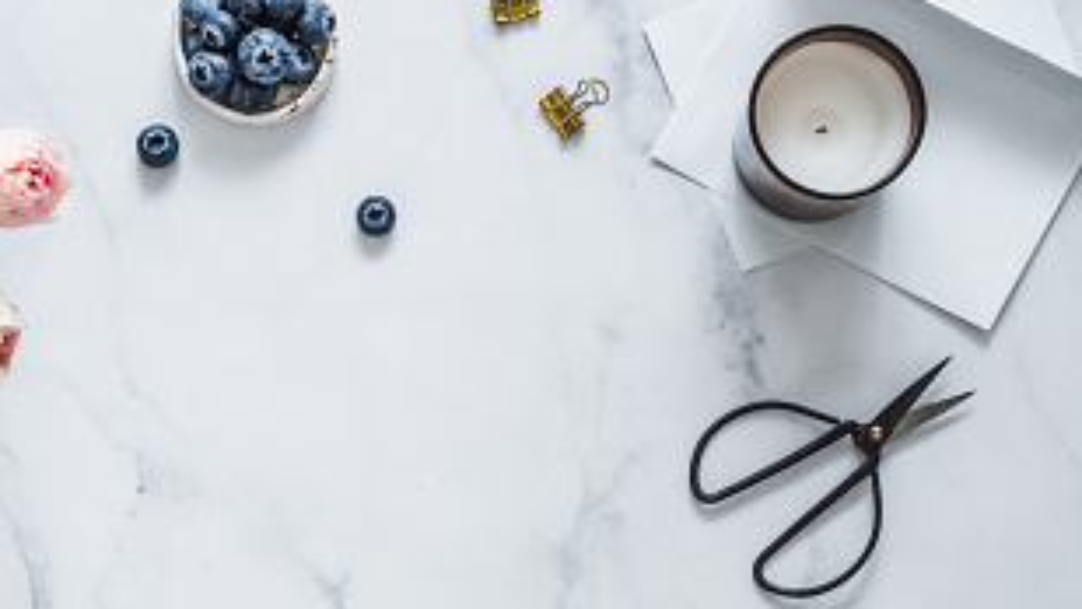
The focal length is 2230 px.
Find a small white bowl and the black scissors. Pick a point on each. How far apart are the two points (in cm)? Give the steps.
Small white bowl: at (299, 89), depth ≈ 90.7 cm
Black scissors: at (838, 432), depth ≈ 90.8 cm
Difference in the image plane ≈ 26.0 cm
Depth difference = 90.8 − 90.7 = 0.1 cm
Total distance = √(difference in the image plane² + depth difference²) = √(26.0² + 0.1²) = 26.0 cm
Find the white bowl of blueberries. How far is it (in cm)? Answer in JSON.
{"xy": [253, 40], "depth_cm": 88.8}
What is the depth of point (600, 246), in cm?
92.1
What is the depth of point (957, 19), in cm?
90.7
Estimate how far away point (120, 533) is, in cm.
92.0
